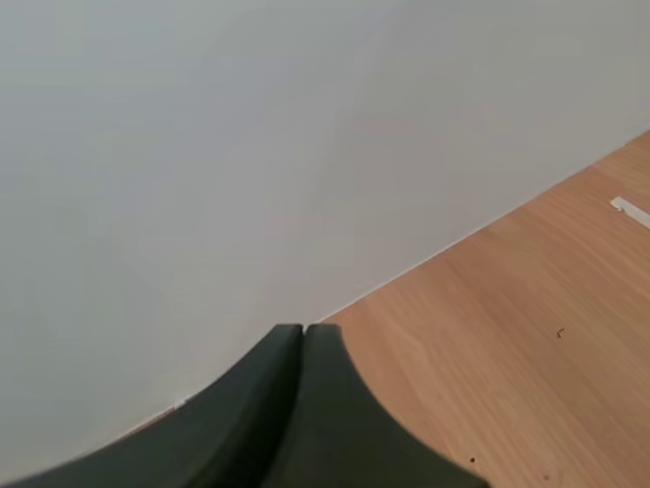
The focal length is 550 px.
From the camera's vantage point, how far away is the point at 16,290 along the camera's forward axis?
0.44 meters

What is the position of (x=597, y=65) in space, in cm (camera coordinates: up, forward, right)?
(16.0, 46.3, 24.4)

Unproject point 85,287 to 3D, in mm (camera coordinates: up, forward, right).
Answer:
(-34, 454, -192)

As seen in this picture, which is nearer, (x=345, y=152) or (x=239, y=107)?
(x=239, y=107)

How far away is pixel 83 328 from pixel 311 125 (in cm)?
25.6

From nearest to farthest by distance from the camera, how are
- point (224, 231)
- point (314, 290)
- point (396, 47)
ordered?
point (396, 47) < point (224, 231) < point (314, 290)

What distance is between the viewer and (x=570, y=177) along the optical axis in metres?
0.55

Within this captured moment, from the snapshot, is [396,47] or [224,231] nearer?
[396,47]

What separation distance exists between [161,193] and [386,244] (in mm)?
206

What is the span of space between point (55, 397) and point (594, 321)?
1.528 feet

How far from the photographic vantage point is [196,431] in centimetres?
7.4

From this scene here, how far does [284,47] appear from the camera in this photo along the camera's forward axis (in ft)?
1.27

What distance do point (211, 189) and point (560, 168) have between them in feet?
1.09

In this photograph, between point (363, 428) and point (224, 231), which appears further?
point (224, 231)

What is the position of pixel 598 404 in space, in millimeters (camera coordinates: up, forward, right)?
(-112, 372, 190)

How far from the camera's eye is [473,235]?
549mm

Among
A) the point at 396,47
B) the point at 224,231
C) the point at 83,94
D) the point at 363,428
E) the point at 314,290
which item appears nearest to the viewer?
the point at 363,428

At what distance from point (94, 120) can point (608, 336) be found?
40.6 centimetres

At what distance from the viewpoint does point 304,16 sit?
0.38 metres

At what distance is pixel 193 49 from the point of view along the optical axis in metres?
0.37

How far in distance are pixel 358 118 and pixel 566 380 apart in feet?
0.83

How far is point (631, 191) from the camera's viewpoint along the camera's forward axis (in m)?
0.51

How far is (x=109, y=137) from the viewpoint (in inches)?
15.37
